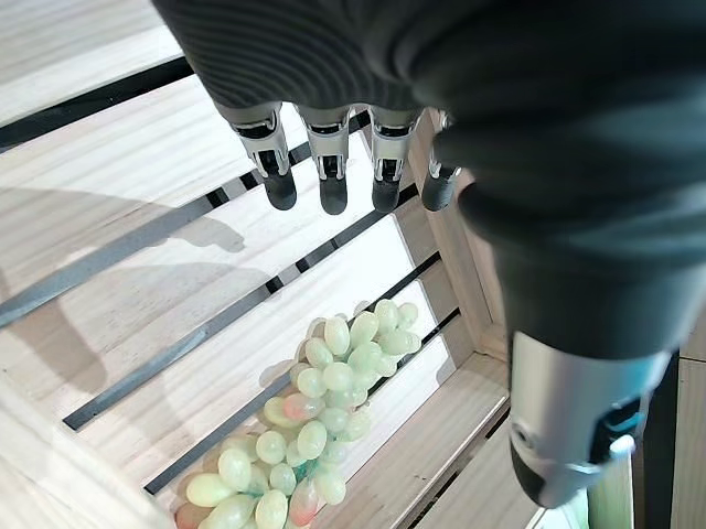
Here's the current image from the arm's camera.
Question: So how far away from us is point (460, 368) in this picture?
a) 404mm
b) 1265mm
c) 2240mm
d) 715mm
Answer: a

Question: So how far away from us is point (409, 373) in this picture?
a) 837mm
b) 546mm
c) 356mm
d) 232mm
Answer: c

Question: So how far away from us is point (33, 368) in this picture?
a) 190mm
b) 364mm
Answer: a

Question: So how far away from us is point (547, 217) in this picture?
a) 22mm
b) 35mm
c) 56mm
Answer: c

